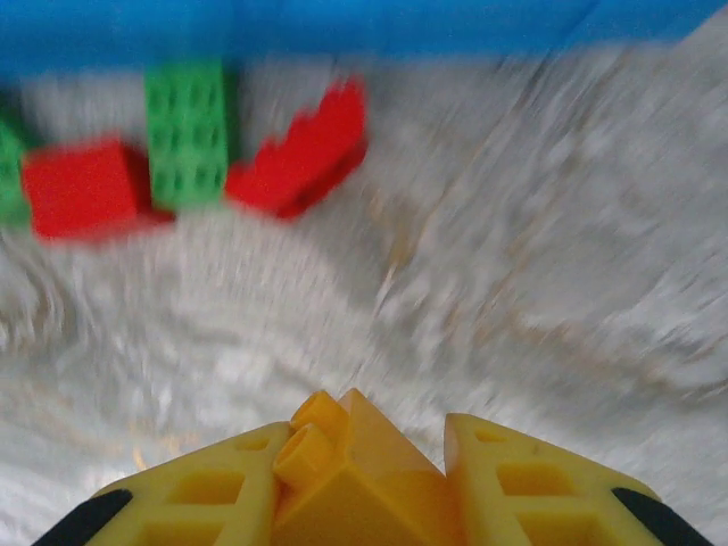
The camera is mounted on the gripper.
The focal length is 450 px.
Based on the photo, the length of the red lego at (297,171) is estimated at 5.4 centimeters.
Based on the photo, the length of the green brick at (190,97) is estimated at 5.5 centimeters.
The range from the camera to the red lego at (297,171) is 15.9 centimeters.
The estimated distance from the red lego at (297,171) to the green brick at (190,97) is 5.7 centimeters.
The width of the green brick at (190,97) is 3.4 centimeters.
